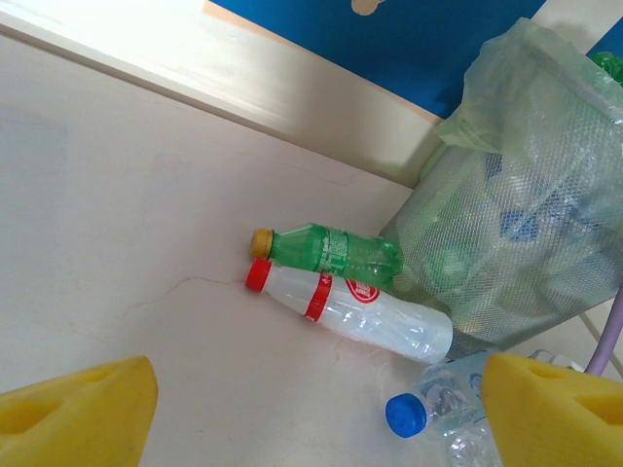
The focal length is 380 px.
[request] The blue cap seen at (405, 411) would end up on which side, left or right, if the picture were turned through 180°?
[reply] Left.
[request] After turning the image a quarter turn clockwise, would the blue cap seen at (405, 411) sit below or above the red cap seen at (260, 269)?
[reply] Below.
